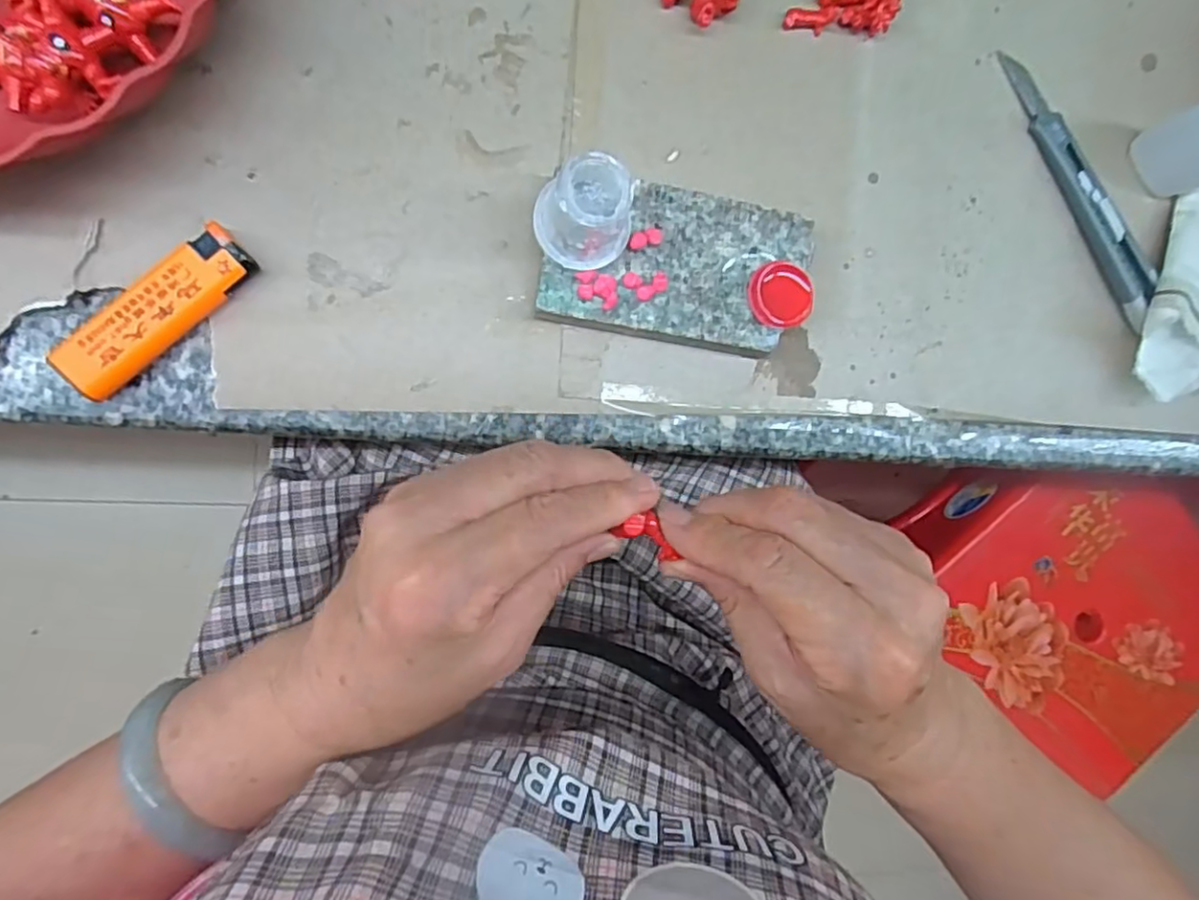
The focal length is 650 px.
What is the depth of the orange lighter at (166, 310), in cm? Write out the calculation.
Edge pixels: (67, 382), (237, 242)
Physical size ~ 8.5 cm
Size in the image = sqrt((237 - 67)**2 + (382 - 242)**2) = 220 px
Depth = focal length * physical size / size in the image = 650 * 8.5 / 220 = 25.1 cm
